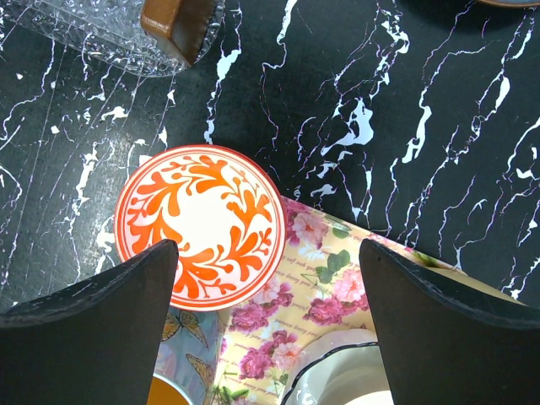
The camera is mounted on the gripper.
Is the orange-patterned bowl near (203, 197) beyond where the jaws end up after a 4cm advance along their pointing direction? (Y/N) Y
Estimate how far the flowery tray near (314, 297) sits to the left or right of the gripper tips. 4.0cm right
The flowery tray — depth? Approx. 30.7cm
How far to the side of the end effector does the orange-patterned bowl lie? 5.3cm left
